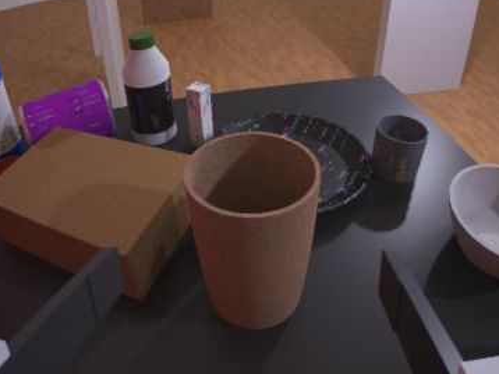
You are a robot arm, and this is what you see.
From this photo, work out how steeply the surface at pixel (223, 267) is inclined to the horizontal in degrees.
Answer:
88
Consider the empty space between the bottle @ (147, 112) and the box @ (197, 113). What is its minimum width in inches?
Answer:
1.2
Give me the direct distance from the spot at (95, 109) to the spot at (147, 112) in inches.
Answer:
2.5
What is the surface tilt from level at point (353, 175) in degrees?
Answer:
29
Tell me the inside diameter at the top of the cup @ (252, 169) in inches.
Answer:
3.0
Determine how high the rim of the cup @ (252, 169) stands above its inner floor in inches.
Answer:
4.8
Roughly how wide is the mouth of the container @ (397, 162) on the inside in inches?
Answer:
2.2
